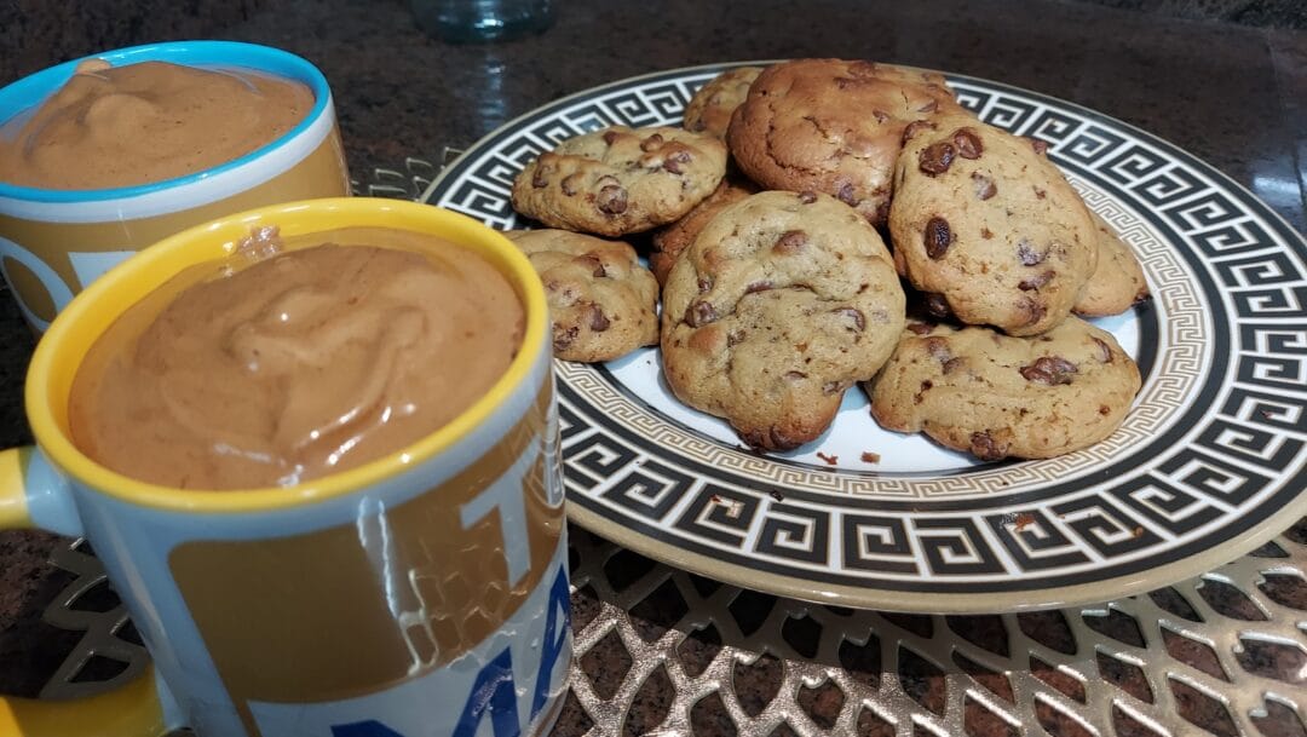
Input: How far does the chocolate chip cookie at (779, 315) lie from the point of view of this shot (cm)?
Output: approx. 33.4 cm
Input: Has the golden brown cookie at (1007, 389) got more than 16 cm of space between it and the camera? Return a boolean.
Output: true
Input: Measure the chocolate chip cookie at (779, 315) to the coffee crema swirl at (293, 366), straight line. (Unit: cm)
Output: approx. 16.8 cm
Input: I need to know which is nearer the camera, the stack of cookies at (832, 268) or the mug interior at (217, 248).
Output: the mug interior
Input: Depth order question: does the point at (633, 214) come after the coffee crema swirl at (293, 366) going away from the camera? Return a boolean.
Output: true
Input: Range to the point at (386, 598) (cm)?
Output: approx. 19.4 cm
